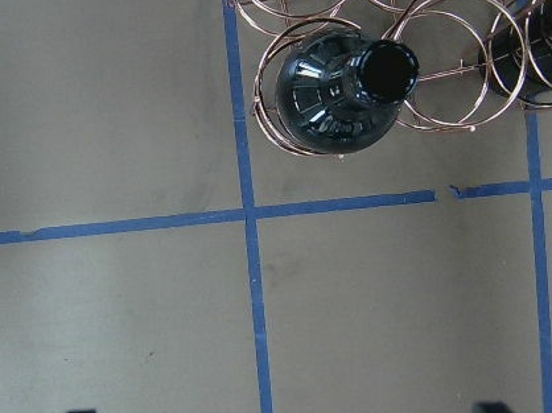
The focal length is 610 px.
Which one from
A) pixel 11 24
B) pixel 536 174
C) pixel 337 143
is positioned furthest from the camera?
pixel 536 174

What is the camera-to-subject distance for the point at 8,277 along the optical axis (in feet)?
1.637

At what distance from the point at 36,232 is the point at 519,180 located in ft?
1.325

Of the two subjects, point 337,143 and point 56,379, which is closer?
point 337,143

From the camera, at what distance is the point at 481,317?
1.729ft

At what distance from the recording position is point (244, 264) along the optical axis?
0.511 metres

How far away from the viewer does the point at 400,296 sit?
0.521 meters

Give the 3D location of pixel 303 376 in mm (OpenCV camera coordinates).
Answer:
(23, 144, 522)

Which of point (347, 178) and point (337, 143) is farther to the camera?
point (347, 178)

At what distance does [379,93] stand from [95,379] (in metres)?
0.377

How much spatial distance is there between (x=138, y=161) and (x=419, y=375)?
0.297m

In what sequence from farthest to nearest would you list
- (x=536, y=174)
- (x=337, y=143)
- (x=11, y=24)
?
(x=536, y=174), (x=11, y=24), (x=337, y=143)

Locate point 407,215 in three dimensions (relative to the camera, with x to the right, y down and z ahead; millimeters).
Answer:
(109, 8, 516)

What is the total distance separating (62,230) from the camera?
498mm

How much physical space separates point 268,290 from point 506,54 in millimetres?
257

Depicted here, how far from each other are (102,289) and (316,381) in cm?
19.6

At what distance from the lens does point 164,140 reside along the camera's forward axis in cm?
49.8

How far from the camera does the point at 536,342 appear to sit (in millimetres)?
532

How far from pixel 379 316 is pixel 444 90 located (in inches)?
7.68

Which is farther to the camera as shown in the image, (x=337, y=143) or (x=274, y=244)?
(x=274, y=244)

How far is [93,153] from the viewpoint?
0.495 meters

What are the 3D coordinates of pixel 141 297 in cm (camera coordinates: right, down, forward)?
(-11.2, 7.6, 50.7)

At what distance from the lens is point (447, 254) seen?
521 millimetres
